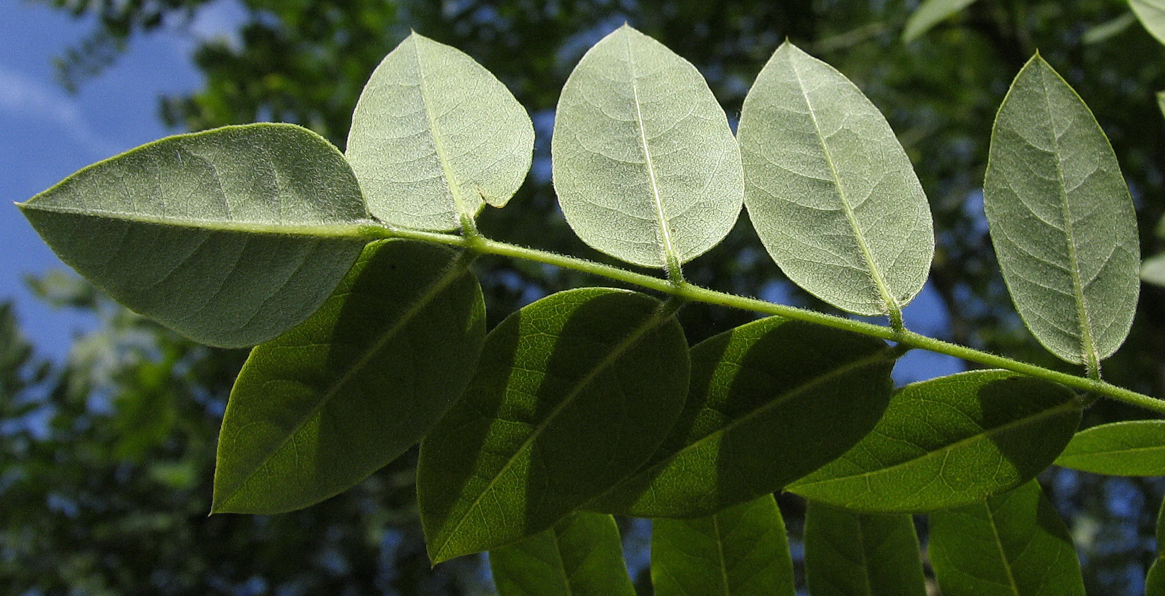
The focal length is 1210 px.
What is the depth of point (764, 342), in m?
0.204
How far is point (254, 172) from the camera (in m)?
0.188
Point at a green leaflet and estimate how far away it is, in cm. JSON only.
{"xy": [211, 229], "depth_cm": 18.4}
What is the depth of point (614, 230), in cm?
20.6
